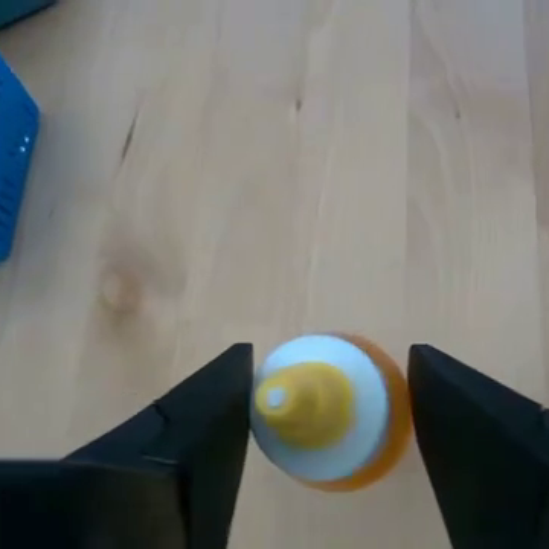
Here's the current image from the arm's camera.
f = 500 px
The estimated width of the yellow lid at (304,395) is 1.6 cm.
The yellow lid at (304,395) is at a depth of 8.3 cm.
